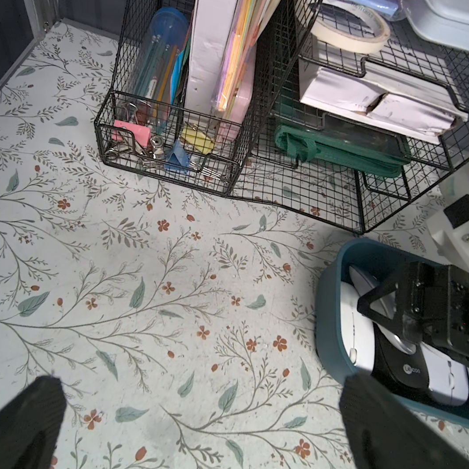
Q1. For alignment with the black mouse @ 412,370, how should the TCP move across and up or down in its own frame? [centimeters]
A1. It's 24.0 centimeters to the right and 20.0 centimeters down in the gripper's frame.

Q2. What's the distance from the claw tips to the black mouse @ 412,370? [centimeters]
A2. I'd put it at 35.2 centimeters.

